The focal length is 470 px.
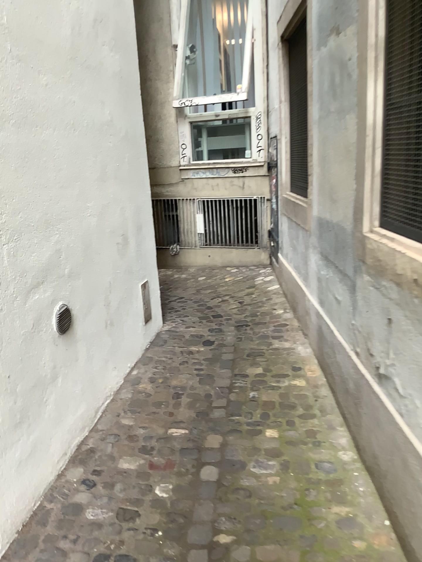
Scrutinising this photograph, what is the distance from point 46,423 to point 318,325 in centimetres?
167

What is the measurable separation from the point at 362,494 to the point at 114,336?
1612 mm

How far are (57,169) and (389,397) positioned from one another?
176 centimetres

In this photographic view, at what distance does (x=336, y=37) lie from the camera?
2268mm

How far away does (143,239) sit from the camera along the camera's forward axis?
133 inches

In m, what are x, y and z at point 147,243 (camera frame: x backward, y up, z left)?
(-3.48, 0.23, 0.47)

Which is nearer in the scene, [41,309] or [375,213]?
[375,213]

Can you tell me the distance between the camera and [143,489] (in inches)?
82.2

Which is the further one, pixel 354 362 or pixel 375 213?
pixel 354 362

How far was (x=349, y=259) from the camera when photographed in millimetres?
2201

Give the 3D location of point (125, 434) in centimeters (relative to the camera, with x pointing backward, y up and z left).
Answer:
(-245, -84, 44)

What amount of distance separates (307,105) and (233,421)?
6.38ft

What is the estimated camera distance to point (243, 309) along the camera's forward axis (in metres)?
4.07

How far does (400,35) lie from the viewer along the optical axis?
1736mm

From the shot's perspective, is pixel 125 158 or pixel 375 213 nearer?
pixel 375 213

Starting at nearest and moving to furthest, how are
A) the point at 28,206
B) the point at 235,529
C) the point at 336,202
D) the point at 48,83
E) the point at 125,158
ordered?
the point at 235,529 → the point at 28,206 → the point at 48,83 → the point at 336,202 → the point at 125,158

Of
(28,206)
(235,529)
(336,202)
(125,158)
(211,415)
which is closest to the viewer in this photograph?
(235,529)

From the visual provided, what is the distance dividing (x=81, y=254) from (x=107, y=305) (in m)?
0.43

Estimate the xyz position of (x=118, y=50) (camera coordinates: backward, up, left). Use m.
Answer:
(-2.96, 1.42, 0.58)

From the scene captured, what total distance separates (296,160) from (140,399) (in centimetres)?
225

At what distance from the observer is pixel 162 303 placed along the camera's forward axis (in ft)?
14.4

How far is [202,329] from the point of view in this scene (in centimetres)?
371

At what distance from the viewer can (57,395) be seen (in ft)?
7.24
